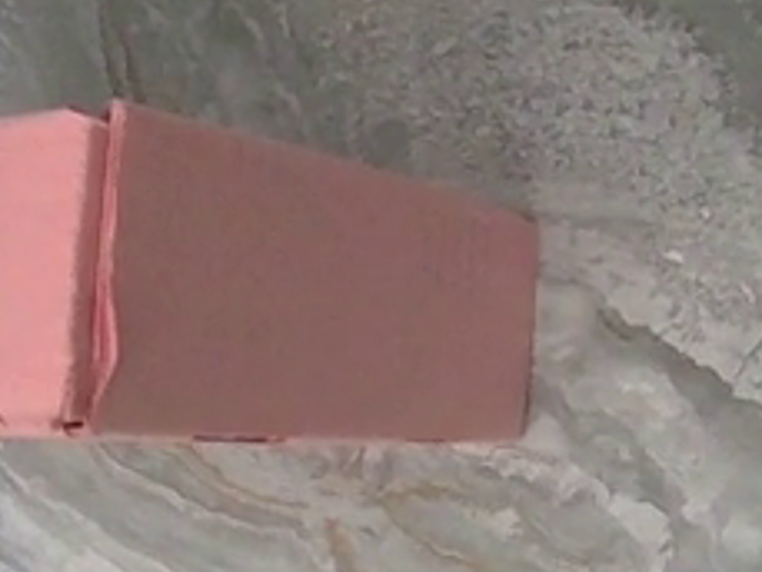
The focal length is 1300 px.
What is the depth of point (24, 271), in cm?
15.9
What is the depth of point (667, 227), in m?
0.232
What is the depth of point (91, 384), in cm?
15.5
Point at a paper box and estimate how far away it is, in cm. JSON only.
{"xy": [34, 277], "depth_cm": 15.8}
